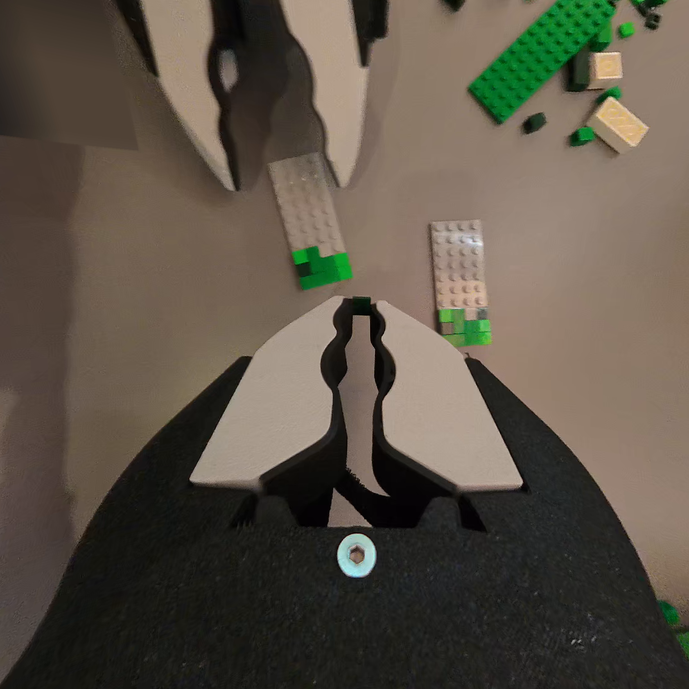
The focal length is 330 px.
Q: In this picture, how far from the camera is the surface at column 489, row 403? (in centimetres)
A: 8.0
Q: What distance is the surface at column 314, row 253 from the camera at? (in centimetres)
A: 20.1
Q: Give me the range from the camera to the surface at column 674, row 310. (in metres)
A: 0.215
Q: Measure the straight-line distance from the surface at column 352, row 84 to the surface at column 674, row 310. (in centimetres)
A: 25.3
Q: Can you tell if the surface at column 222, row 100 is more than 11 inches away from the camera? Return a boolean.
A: false
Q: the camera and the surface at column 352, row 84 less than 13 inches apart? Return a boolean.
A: true
